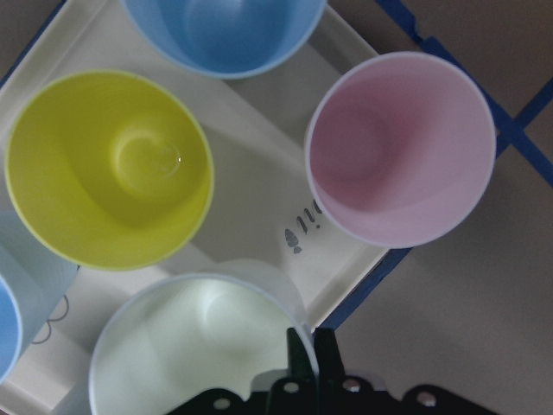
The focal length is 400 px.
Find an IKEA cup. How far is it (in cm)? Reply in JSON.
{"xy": [110, 163], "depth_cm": 21.6}
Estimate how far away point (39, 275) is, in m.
0.190
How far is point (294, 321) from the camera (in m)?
0.139
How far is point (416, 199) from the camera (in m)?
0.193
